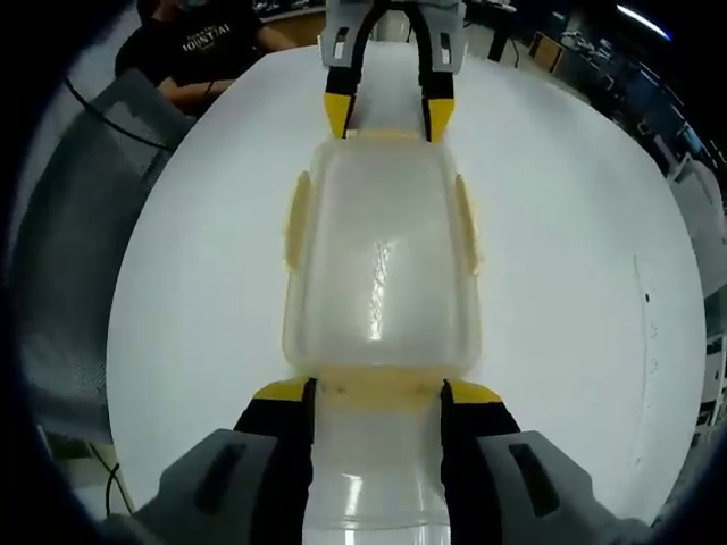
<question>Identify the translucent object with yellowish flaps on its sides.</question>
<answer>It is a plastic food storage container with a snap-on lid.</answer>
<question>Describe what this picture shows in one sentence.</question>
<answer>A fisheye view looks down on a white table where a clear plastic container with a lid sits between gripper fingers with yellow tips, with another gripper at the far end and a person in a black T-shirt sitting nearby.</answer>
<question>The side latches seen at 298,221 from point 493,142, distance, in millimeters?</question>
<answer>Roughly 198 mm.</answer>
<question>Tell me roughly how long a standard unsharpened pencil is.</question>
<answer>A standard unsharpened pencil is about 19 centimeters (7.5 inches) long.</answer>
